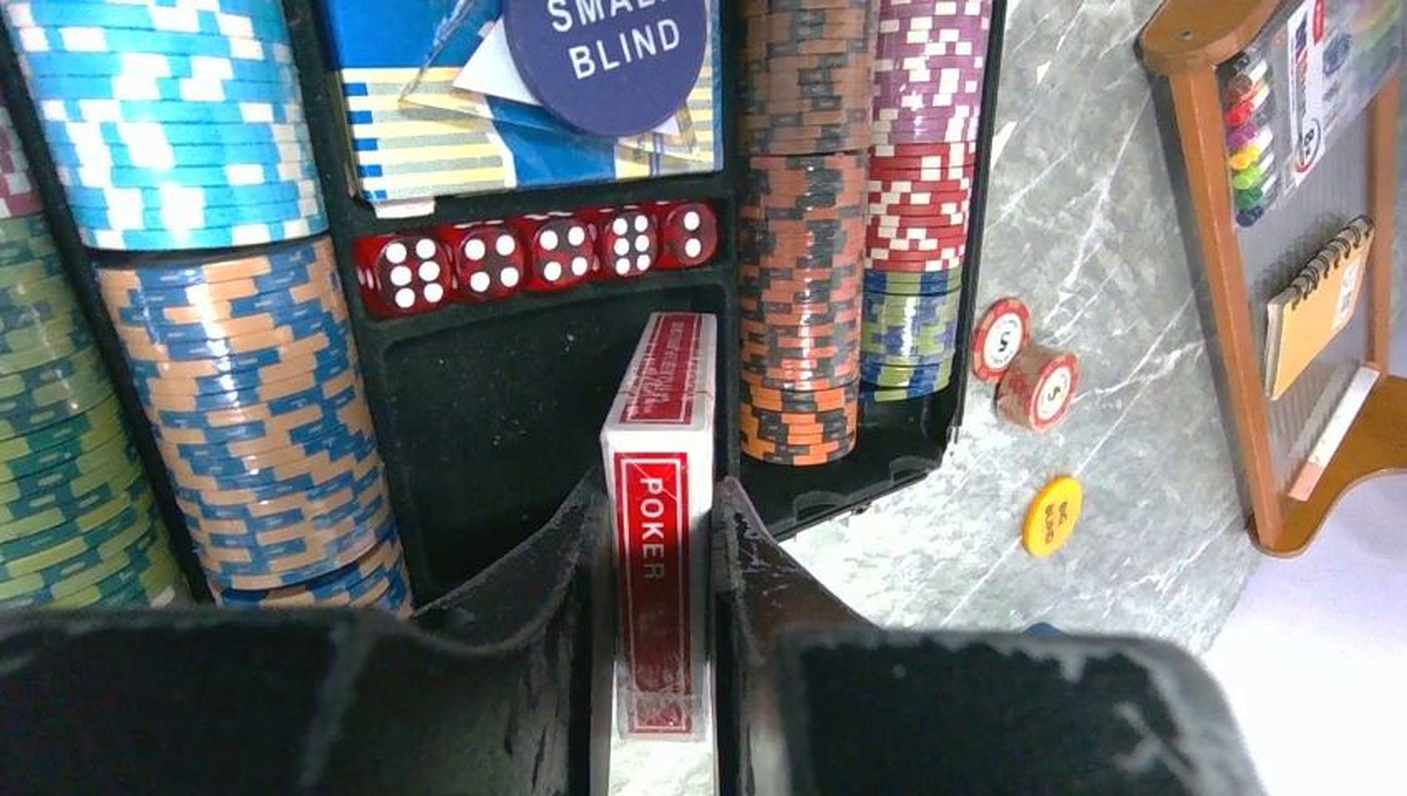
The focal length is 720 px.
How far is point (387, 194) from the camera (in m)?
0.151
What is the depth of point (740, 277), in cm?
20.8
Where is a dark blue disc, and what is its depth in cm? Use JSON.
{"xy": [608, 53], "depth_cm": 15.6}
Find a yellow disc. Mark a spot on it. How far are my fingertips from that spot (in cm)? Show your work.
Where the fingertips would meet: at (672, 486), depth ≈ 14.9 cm
Yellow disc: at (1052, 514), depth ≈ 40.4 cm
Forward = object depth - fingertip depth = 40.4 - 14.9 = 25.5 cm
Right of the fingertips ≈ 20.5 cm
Down from the fingertips ≈ 4.6 cm
Total distance = sqrt(forward^2 + right^2 + down^2) = sqrt(25.5^2 + 20.5^2 + 4.6^2) = 33.0 cm
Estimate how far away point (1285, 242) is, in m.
0.446
